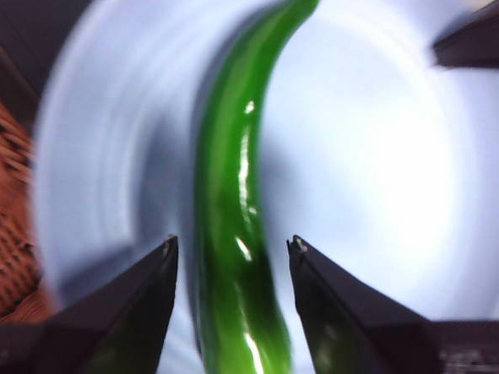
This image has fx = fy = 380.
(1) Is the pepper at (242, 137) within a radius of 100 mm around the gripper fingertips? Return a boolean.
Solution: True
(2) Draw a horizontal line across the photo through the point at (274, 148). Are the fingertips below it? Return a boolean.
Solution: True
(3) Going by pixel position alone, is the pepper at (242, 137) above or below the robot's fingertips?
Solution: Above
